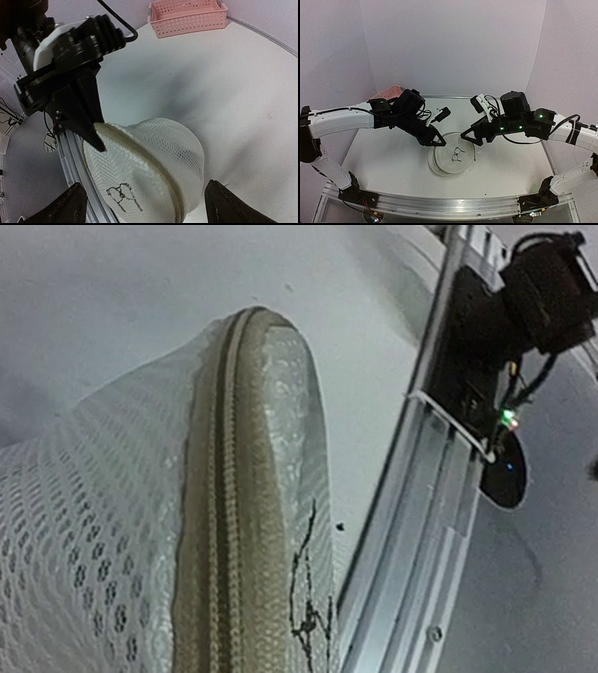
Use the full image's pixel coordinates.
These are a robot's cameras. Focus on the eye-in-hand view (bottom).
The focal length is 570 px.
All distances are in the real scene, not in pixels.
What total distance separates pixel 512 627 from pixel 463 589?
0.240 ft

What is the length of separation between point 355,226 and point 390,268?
0.052 m

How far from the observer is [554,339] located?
42.4 cm

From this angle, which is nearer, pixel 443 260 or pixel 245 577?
pixel 245 577

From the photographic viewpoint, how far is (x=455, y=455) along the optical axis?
1.502 ft

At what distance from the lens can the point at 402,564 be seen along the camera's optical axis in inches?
15.33

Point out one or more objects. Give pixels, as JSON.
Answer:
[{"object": "small black logo", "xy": [306, 590]}]

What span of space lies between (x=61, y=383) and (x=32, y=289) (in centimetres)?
6.6

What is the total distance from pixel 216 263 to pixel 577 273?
0.277m

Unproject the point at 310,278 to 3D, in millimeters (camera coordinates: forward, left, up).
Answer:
(446, -10, 138)

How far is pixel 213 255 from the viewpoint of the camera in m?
0.398

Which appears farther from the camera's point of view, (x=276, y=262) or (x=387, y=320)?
(x=387, y=320)

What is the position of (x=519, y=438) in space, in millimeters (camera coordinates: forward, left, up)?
(524, -216, 11)

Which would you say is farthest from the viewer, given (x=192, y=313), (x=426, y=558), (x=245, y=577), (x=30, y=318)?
(x=426, y=558)

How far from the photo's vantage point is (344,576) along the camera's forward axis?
0.369 meters

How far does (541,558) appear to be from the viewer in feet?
1.609

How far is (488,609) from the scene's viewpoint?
1.402ft

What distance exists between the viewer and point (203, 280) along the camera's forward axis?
0.385 meters
